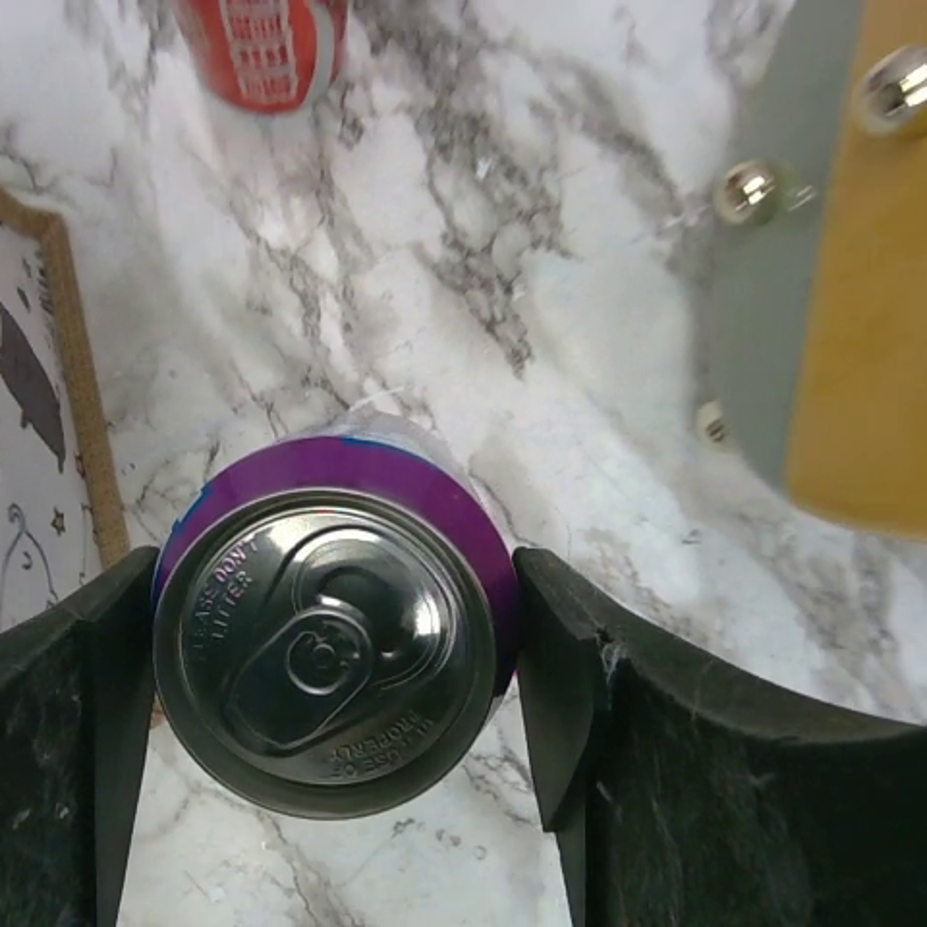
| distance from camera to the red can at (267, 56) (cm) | 27 |
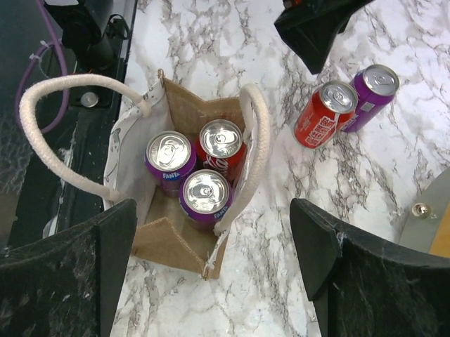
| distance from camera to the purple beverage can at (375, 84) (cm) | 39 |
